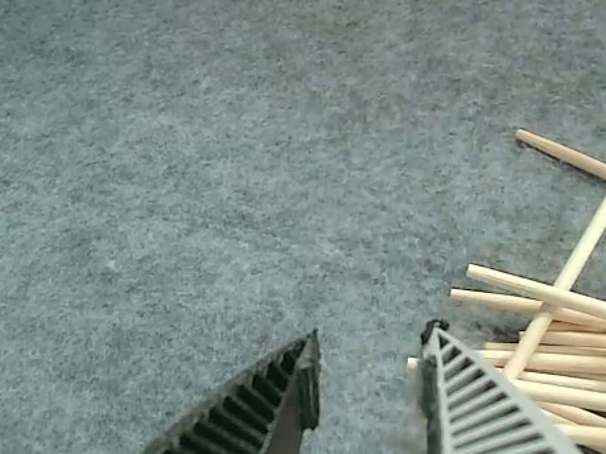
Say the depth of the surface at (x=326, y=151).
About 255 millimeters
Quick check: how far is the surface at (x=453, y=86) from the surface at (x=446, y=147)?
About 36 millimeters
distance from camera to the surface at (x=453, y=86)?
About 272 millimeters
